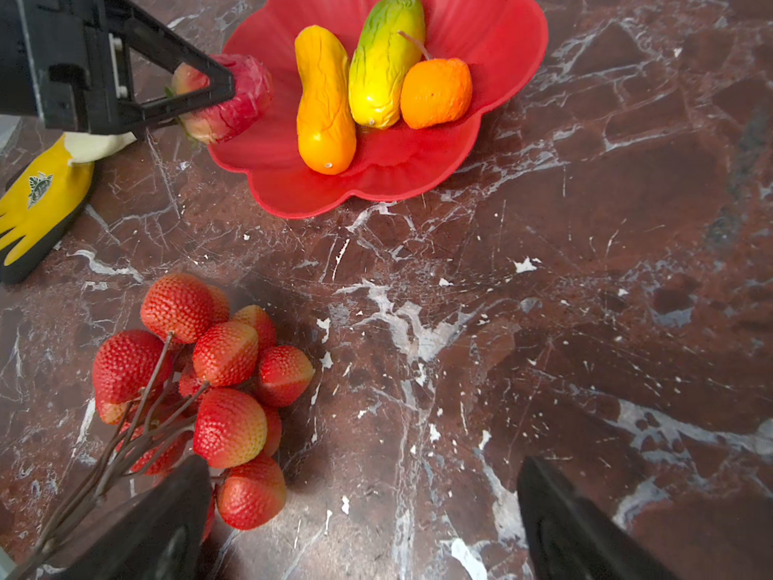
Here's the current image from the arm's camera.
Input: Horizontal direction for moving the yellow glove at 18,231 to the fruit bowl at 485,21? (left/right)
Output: Right
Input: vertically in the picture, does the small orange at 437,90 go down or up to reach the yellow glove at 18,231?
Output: Down
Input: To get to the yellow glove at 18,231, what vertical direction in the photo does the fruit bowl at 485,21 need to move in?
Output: Down
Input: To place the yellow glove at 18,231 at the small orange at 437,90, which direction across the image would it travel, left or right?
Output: Right
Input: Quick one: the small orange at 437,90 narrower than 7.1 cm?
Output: Yes
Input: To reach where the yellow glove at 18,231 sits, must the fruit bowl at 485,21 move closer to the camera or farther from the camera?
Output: Farther
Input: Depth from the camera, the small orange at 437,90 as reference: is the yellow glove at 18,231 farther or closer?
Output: Farther
